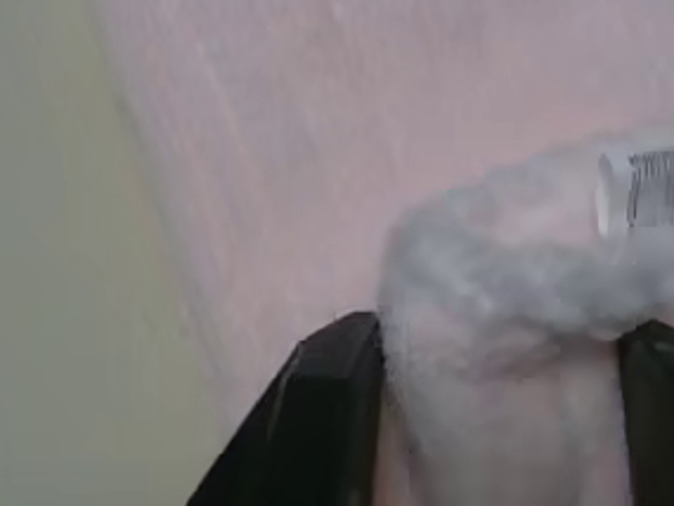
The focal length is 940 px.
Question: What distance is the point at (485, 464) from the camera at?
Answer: 4.4 inches, roughly.

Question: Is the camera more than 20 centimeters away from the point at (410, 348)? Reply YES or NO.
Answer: NO

